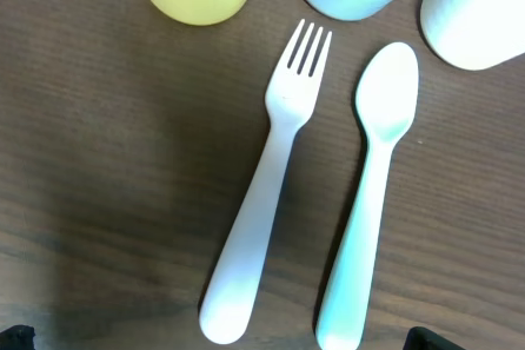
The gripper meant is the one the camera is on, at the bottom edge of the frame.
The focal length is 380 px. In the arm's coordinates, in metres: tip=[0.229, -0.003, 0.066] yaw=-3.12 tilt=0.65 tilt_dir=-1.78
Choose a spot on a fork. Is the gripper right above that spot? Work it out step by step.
Fork: at (296, 84)
Where the gripper would land: (180, 318)
Offset right in the image ≈ 0.055 m
Offset up in the image ≈ 0.115 m
Image right, in the arm's axes = (cos(yaw), sin(yaw)) = (cos(-3.12), sin(-3.12)) = (-1.000, -0.022)
Image up, in the arm's axes = (-sin(yaw), cos(yaw)) = (0.022, -1.000)
Move = offset right · image right + offset up · image up = 0.055 · (-1.000, -0.022) + 0.115 · (0.022, -1.000) = (-0.052, -0.116) m
Target = tip + move = (0.229, -0.003) + (-0.052, -0.116) = (0.177, -0.119) m
Length of the move = √((-0.052)² + (-0.116)²) = 0.127 m
Lined up (within 0.02 m)? 0.127 ≥ 0.02, so no
